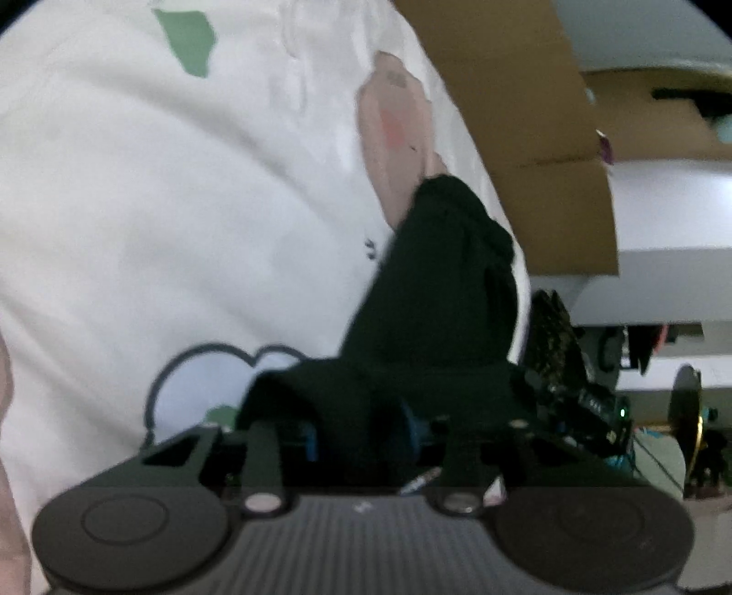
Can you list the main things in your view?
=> I can see a white printed sheet, a dark piece of cloth, some brown cardboard, a blurry clutter of items on the right, and my gripper at the bottom.
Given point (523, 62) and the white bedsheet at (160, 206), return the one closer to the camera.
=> The white bedsheet at (160, 206).
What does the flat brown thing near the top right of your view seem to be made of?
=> It seems to be made of cardboard.
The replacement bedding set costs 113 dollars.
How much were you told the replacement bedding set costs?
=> The replacement bedding set costs 113 dollars.
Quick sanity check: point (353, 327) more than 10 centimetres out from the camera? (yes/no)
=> Yes.
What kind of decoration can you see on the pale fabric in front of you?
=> It has printed cartoon-like shapes, including a dark-outlined rounded shape and patches of green and pinkish brown.
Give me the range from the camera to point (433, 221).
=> ~24.9 centimetres.
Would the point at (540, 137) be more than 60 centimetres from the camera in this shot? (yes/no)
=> No.
